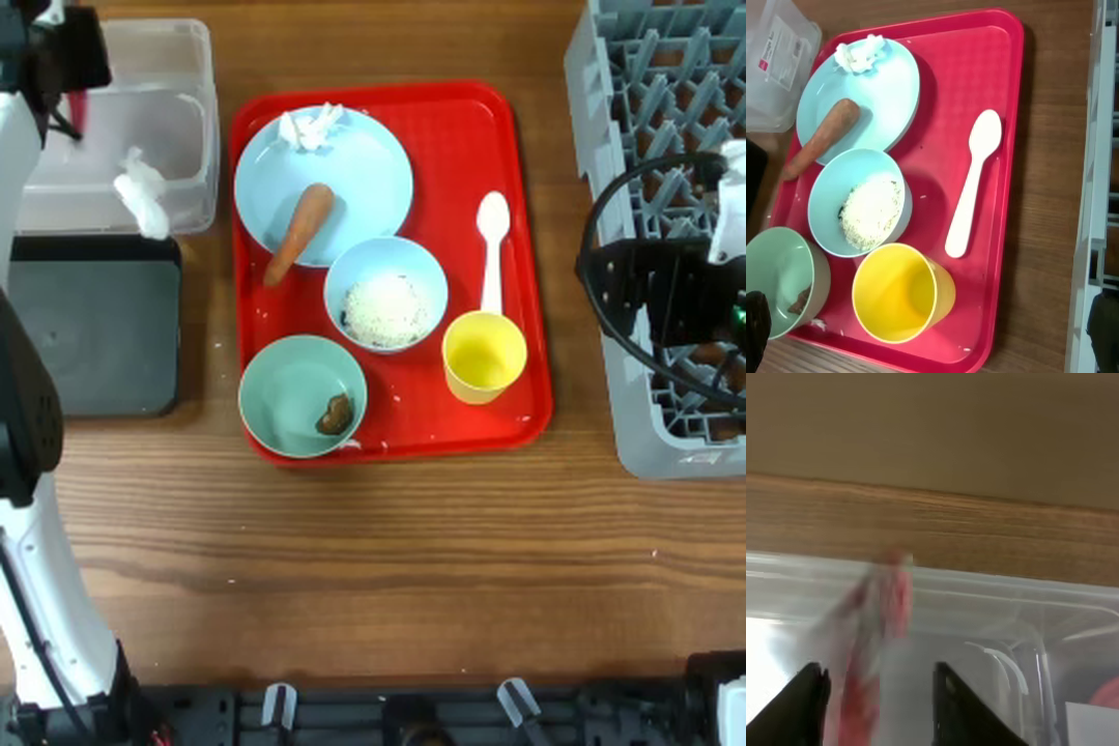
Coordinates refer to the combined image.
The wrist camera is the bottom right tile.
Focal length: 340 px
Tell me the depth offset from the surface at (1113, 414) to the surface at (1101, 515). Roughly 0.098 m.
I want to know how far the surface at (931, 464) is from the camera. Roughly 0.250 m.
What is the Euclidean distance between the surface at (1094, 638) and the surface at (1101, 515)? Roughly 0.144 m.
